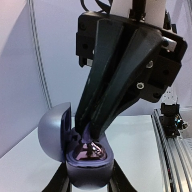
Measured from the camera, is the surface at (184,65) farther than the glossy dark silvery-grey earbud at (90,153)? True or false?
true
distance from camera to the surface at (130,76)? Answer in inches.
About 3.0 in from the camera.
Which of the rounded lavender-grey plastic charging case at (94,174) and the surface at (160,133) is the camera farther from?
The surface at (160,133) is further.
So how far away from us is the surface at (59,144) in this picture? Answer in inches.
I'd estimate 2.6 in.
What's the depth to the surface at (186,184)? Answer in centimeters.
It's 28.8 cm away.
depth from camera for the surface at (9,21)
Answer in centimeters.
The surface at (9,21) sits about 60.2 cm away.
